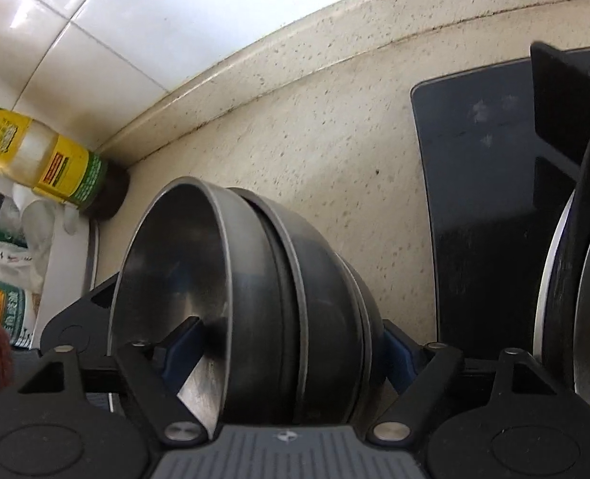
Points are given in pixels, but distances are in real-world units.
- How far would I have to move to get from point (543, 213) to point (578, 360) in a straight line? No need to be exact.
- 3 inches
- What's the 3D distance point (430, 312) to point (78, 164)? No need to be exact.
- 14 inches
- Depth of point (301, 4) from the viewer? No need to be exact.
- 9 inches
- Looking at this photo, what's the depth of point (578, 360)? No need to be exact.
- 4 inches
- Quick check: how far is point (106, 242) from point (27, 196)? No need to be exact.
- 6 inches
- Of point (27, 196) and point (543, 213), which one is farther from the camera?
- Point (27, 196)
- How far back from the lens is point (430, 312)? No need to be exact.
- 6 inches
